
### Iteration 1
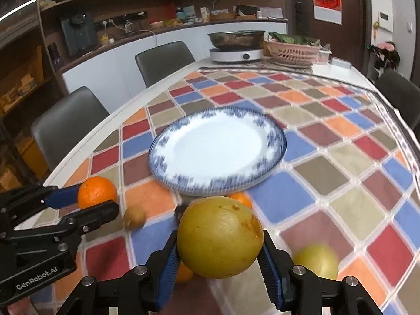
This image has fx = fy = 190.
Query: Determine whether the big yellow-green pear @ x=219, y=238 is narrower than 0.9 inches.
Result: no
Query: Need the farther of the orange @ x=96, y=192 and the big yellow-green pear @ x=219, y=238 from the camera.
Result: orange

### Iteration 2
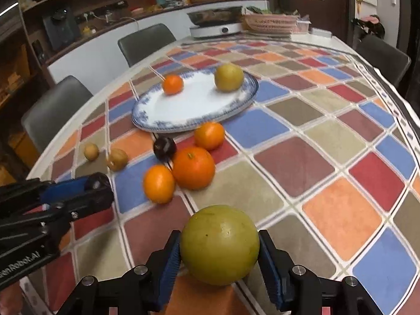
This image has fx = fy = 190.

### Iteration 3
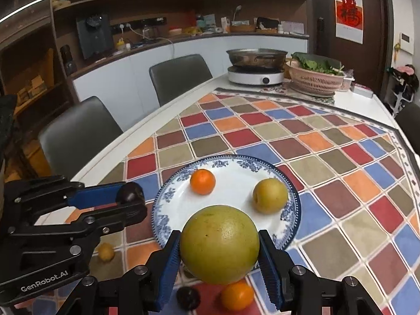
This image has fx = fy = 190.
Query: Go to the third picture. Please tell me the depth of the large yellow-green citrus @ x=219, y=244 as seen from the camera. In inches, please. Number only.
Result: 3.3
